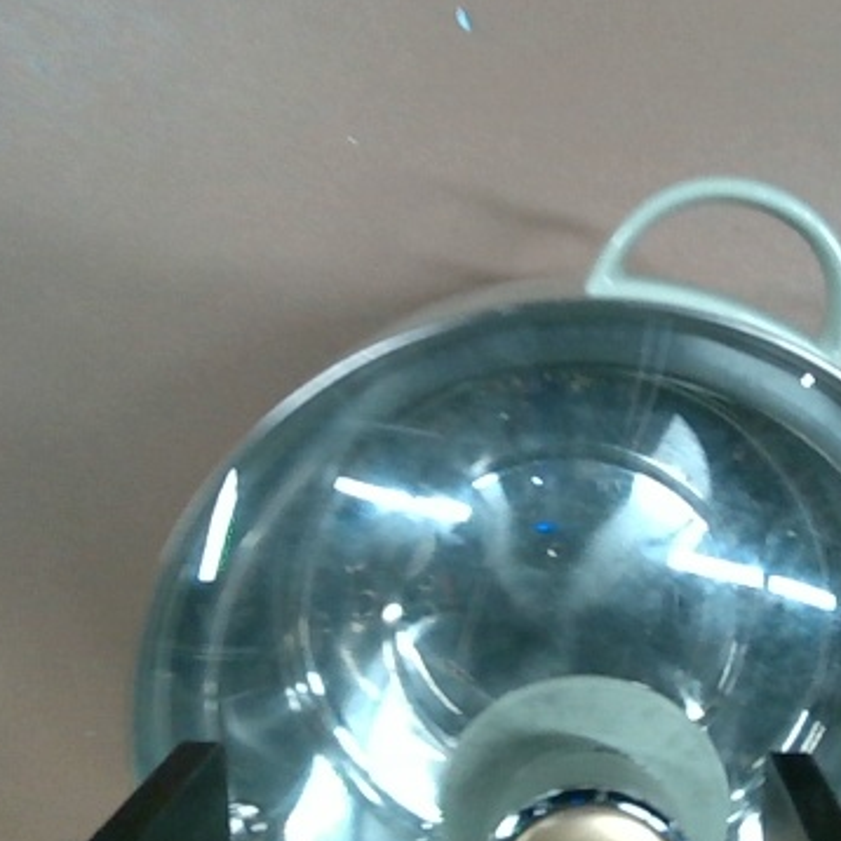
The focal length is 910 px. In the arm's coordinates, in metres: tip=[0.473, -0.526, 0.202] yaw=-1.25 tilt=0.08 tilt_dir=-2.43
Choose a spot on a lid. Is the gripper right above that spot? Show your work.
Lid: pixel (633, 503)
Where the gripper would land: (503, 699)
Offset right in the image: about 0.039 m
Offset up in the image: about 0.025 m
Image right, in the arm's axes = (cos(yaw), sin(yaw)) = (cos(-1.25), sin(-1.25)) = (0.315, -0.949)
Image up, in the arm's axes = (-sin(yaw), cos(yaw)) = (0.949, 0.315)
Move = offset right * image right + offset up * image up = 0.039 * (0.315, -0.949) + 0.025 * (0.949, 0.315) = (0.036, -0.029) m
Target = tip + move = (0.473, -0.526) + (0.036, -0.029) = (0.509, -0.555) m
Length of the move = sqrt(0.036^2 + (-0.029)^2) = 0.046 m
Lined up (within 0.02 m)? 0.046 >= 0.02, so no
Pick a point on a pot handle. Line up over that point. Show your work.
Pot handle: pixel (769, 203)
Where the gripper would land: (503, 699)
Offset right in the image: about 0.102 m
Offset up in the image: about 0.125 m
Image right, in the arm's axes = (cos(yaw), sin(yaw)) = (cos(-1.25), sin(-1.25)) = (0.315, -0.949)
Image up, in the arm's axes = (-sin(yaw), cos(yaw)) = (0.949, 0.315)
Move = offset right * image right + offset up * image up = 0.102 * (0.315, -0.949) + 0.125 * (0.949, 0.315) = (0.151, -0.057) m
Target = tip + move = (0.473, -0.526) + (0.151, -0.057) = (0.624, -0.583) m
Length of the move = sqrt(0.151^2 + (-0.057)^2) = 0.161 m
Already lined up (within 0.02 m)? 0.161 >= 0.02, so no
